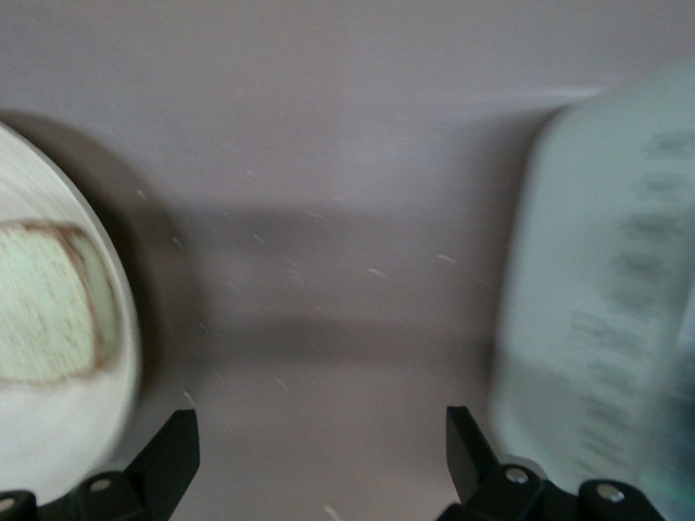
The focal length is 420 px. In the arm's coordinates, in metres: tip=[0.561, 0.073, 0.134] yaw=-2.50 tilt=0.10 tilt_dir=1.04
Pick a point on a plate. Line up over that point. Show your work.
Plate: at (66, 434)
Where the gripper would land: (350, 316)
Offset right in the image ≈ -0.211 m
Offset up in the image ≈ -0.088 m
Image right, in the arm's axes = (cos(yaw), sin(yaw)) = (cos(-2.50), sin(-2.50)) = (-0.801, -0.598)
Image up, in the arm's axes = (-sin(yaw), cos(yaw)) = (0.598, -0.801)
Move = offset right × image right + offset up × image up = -0.211 × (-0.801, -0.598) + (-0.088) × (0.598, -0.801) = (0.116, 0.197) m
Goal = tip + move = (0.561, 0.073) + (0.116, 0.197) = (0.677, 0.270) m
Distance to move = √(0.116² + 0.197²) = 0.229 m
Lined up before the move (within 0.02 m)? 0.229 ≥ 0.02, so no
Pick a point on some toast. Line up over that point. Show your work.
Toast: at (49, 315)
Where the gripper would land: (350, 316)
Offset right in the image ≈ -0.212 m
Offset up in the image ≈ 0.004 m
Image right, in the arm's axes = (cos(yaw), sin(yaw)) = (cos(-2.50), sin(-2.50)) = (-0.801, -0.598)
Image up, in the arm's axes = (-sin(yaw), cos(yaw)) = (0.598, -0.801)
Move = offset right × image right + offset up × image up = -0.212 × (-0.801, -0.598) + 0.004 × (0.598, -0.801) = (0.172, 0.124) m
Goal = tip + move = (0.561, 0.073) + (0.172, 0.124) = (0.733, 0.197) m
Distance to move = √(0.172² + 0.124²) = 0.212 m
Lined up before the move (within 0.02 m)? 0.212 ≥ 0.02, so no
